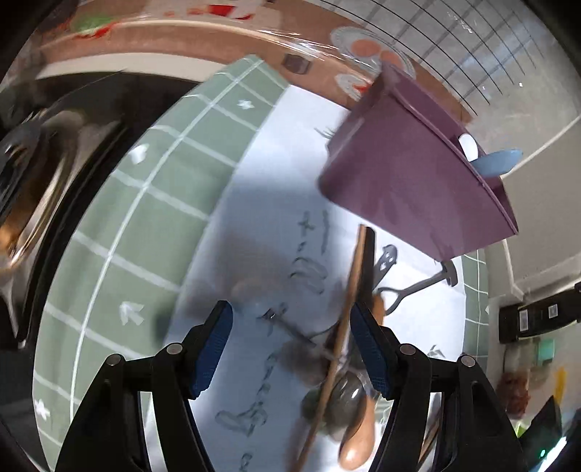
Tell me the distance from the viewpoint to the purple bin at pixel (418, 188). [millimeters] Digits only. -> 137
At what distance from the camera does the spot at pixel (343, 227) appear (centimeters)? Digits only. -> 17.6
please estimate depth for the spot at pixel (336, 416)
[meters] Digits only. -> 0.121
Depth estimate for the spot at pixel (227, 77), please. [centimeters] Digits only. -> 17.1
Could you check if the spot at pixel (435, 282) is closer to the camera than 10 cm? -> no
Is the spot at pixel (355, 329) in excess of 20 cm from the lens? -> no
